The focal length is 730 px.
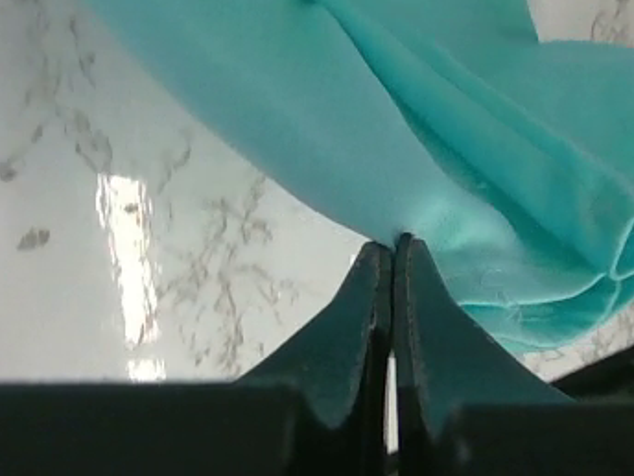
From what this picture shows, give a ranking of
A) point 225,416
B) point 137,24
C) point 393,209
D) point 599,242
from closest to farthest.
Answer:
point 225,416 → point 393,209 → point 599,242 → point 137,24

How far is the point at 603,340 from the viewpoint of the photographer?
0.452 meters

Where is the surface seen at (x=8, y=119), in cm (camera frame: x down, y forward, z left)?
(-4.0, 24.9, 10.2)

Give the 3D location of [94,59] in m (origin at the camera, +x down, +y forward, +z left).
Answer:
(-0.063, 0.258, 0.078)

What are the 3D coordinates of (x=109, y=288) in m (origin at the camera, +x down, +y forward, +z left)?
(0.018, 0.280, 0.076)

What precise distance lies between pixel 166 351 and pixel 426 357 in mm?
224

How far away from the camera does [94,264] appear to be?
27.5cm

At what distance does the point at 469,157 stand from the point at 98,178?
0.133 metres

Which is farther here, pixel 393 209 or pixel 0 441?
pixel 393 209

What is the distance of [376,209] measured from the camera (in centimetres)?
16.3

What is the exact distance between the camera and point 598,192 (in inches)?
7.69

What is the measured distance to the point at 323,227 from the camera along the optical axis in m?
0.323

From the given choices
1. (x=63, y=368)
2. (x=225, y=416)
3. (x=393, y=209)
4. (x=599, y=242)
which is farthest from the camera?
(x=63, y=368)

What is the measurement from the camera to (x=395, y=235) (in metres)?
0.156

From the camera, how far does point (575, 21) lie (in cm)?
38.0

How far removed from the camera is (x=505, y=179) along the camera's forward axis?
21.6 cm

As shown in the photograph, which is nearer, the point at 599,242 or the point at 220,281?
the point at 599,242

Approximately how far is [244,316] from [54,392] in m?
0.277

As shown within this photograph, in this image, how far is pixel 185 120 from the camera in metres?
0.280

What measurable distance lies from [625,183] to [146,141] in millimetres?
171

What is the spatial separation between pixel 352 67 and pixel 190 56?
0.057 meters

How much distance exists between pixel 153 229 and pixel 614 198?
170 mm
